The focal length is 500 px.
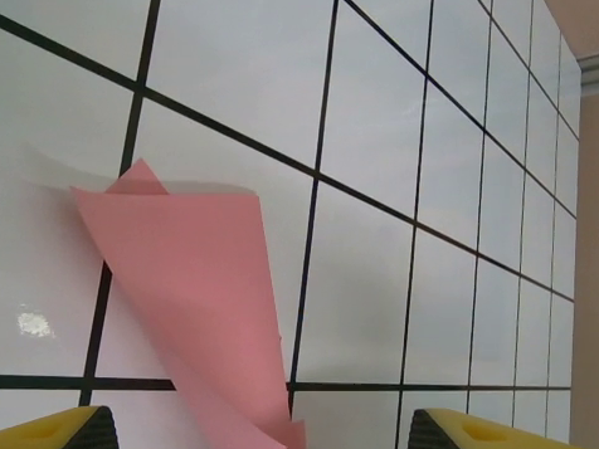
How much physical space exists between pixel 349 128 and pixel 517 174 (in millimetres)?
265

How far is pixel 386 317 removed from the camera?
0.287 metres

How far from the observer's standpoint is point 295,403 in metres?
0.224

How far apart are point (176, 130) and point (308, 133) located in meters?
0.078

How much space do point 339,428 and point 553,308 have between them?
0.384 metres

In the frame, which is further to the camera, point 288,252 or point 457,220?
point 457,220

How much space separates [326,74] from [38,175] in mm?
156

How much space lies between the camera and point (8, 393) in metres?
0.131

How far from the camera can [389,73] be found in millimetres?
302

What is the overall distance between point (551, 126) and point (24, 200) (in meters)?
0.558

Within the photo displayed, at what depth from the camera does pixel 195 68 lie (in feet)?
0.623

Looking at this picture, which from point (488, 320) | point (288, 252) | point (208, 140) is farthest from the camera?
point (488, 320)

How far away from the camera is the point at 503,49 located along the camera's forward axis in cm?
45.5

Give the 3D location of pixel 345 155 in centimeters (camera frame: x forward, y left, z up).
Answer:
(26.3, -2.3, 3.6)

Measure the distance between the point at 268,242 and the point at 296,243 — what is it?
1.8 cm

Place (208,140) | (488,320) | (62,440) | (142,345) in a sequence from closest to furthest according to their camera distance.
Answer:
(62,440)
(142,345)
(208,140)
(488,320)

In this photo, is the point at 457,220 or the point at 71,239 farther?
the point at 457,220

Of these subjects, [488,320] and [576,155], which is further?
[576,155]

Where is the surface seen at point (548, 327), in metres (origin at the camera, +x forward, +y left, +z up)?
(0.525, -0.253, -0.106)

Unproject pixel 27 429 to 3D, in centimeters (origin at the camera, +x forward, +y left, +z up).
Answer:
(7.5, 4.4, -3.3)

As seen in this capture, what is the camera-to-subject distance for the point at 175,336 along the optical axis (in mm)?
176

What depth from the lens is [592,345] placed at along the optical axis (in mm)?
650

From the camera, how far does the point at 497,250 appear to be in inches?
16.72
